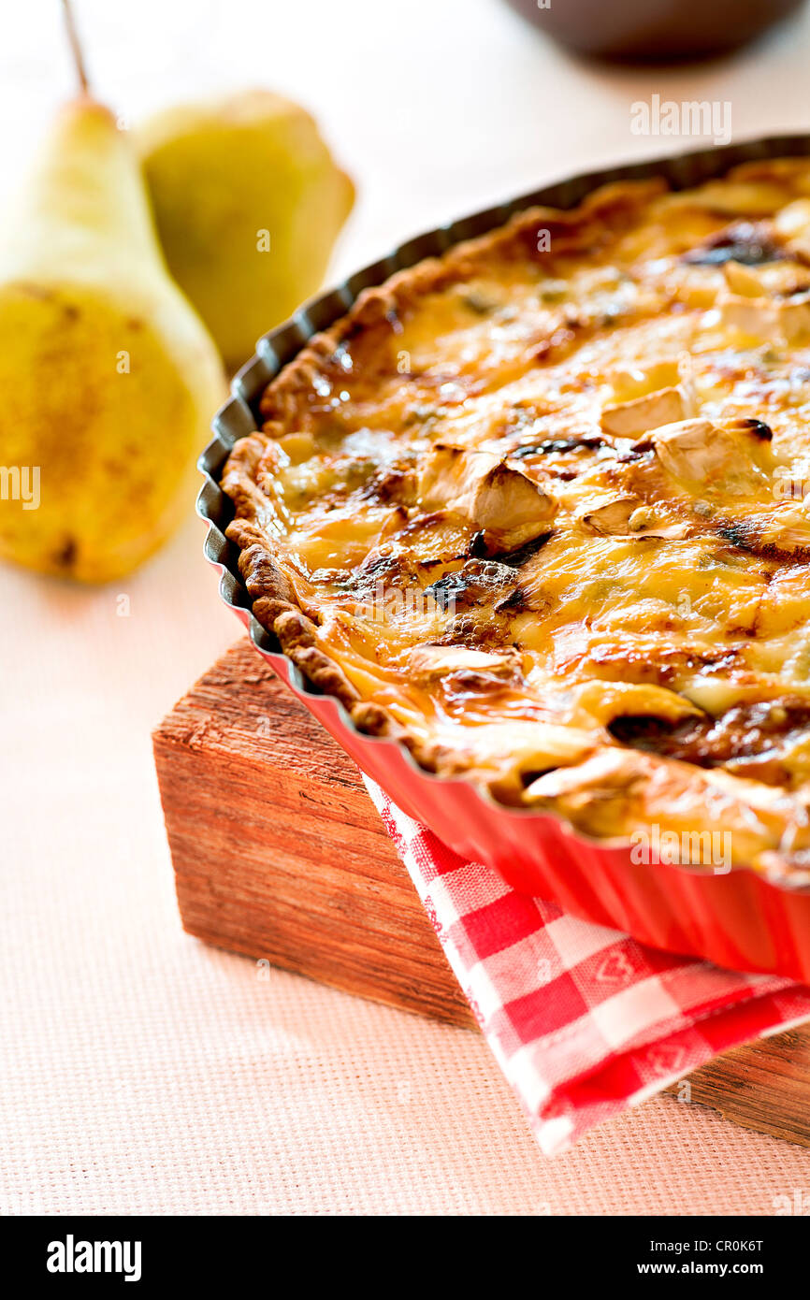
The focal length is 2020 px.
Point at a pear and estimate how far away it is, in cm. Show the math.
Pixel: (245, 209)
Endpoints: (229, 97), (250, 355)
Apparent size = sqrt((250 - 229)^2 + (355 - 97)^2) = 259 px
Real size ≈ 7.0 cm
Depth = focal length * real size / apparent size = 2020 * 7.0 / 259 = 54.6 cm
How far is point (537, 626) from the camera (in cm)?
39.3
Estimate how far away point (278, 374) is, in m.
0.462
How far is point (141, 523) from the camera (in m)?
0.492
